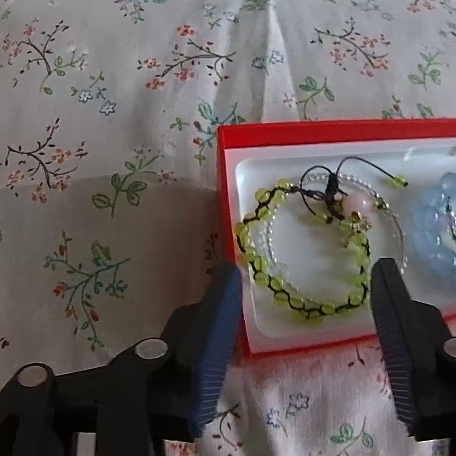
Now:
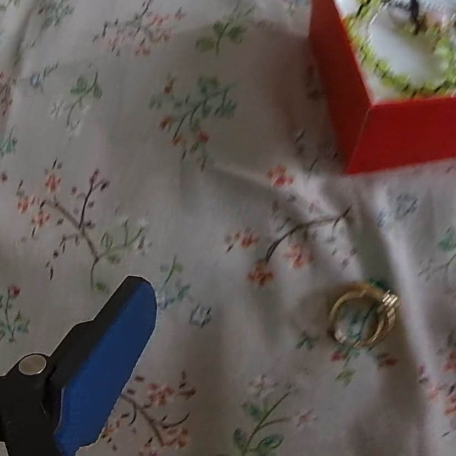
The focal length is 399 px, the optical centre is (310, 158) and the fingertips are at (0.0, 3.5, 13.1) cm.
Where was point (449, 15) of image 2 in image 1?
[371, 198]
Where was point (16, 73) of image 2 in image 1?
out of view
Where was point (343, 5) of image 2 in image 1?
[241, 195]
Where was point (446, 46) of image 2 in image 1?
[361, 244]
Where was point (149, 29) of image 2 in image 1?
[49, 169]
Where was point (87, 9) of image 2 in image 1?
out of view
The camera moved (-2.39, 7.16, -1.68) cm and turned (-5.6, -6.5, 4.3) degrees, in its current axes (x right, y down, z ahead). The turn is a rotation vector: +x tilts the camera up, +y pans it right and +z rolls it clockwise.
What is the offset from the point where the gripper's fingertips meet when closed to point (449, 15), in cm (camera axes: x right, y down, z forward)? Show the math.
Match in image 1: (371, 198)
Lens distortion: too large to triangulate
Depth ≈ 19.0 cm
Right of the camera ≈ 7.3 cm
Down from the camera ≈ -7.5 cm
From the fingertips = (right, down, depth) − fingertips = (7.3, -7.5, 19.0) − (0.0, 3.5, 13.1) = (7.3, -11.0, 5.9) cm
Is that point where the fingertips would close? no
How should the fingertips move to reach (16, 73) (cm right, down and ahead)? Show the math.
Match in image 1: out of view, so can't triangulate
Depth ≈ 20.6 cm
Right of the camera ≈ -19.3 cm
Down from the camera ≈ -5.6 cm
From the fingertips = (right, down, depth) − fingertips = (-19.3, -5.6, 20.6) − (0.0, 3.5, 13.1) = (-19.3, -9.1, 7.5) cm
Is that point where the fingertips would close? no
